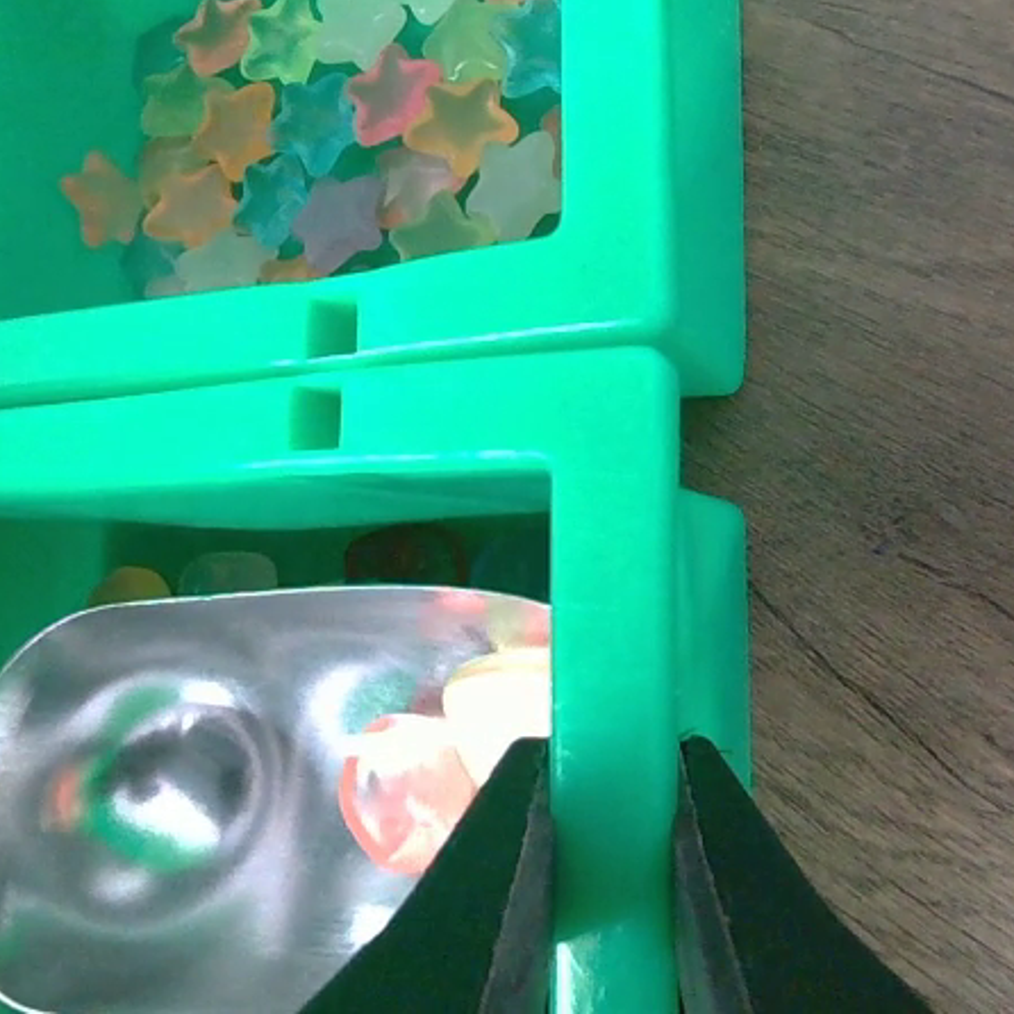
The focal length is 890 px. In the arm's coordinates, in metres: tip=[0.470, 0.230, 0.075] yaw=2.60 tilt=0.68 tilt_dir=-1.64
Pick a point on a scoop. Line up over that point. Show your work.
Scoop: pixel (146, 853)
Spot straight below the gripper: (608, 788)
Offset right in the picture ≈ -0.082 m
Offset up in the picture ≈ -0.019 m
Picture right, in the arm's axes = (cos(yaw), sin(yaw)) = (cos(2.60), sin(2.60)) = (-0.857, 0.516)
Picture up, in the arm's axes = (-sin(yaw), cos(yaw)) = (-0.516, -0.857)
Move = offset right · picture right + offset up · picture up = -0.082 · (-0.857, 0.516) + (-0.019) · (-0.516, -0.857) = (0.080, -0.026) m
Goal = tip + move = (0.470, 0.230) + (0.080, -0.026) = (0.550, 0.204) m
Distance to move = √(0.080² + (-0.026)²) = 0.084 m
Lined up to begin with (within 0.02 m)? 0.084 ≥ 0.02, so no
